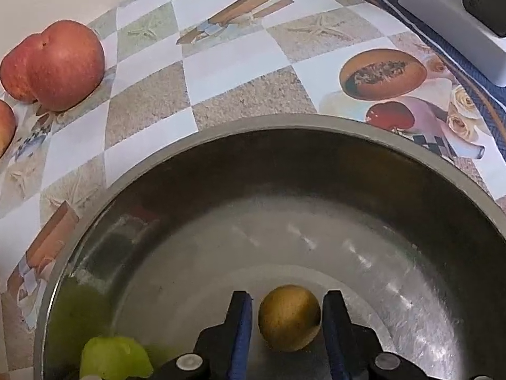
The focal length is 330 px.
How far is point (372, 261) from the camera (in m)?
0.141
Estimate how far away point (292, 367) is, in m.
0.133
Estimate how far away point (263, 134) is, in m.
0.143
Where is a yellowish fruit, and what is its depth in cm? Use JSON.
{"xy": [290, 311], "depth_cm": 12.0}
